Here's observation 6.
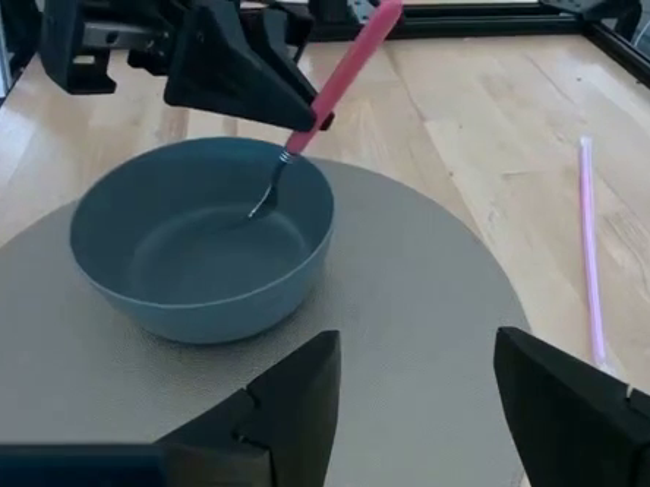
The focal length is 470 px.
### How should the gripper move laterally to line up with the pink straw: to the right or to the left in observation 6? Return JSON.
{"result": "right"}

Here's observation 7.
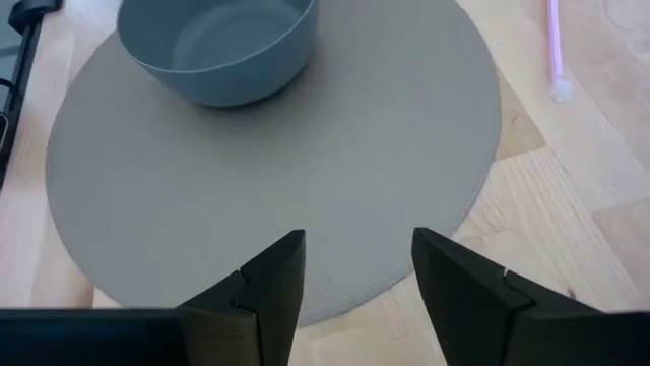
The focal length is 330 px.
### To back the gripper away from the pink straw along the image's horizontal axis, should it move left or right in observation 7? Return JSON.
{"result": "left"}

